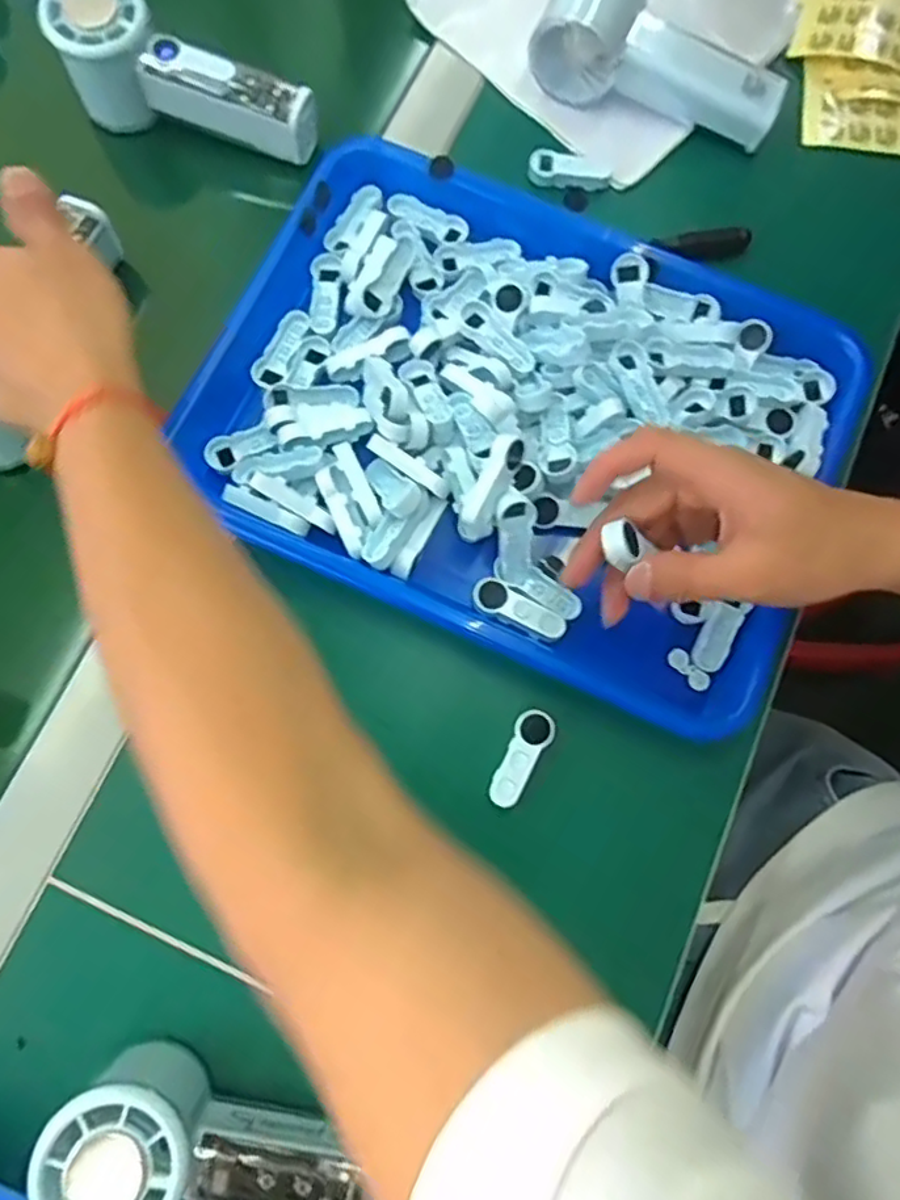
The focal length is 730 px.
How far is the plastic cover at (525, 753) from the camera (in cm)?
37.0
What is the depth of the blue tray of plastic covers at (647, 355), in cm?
39.8
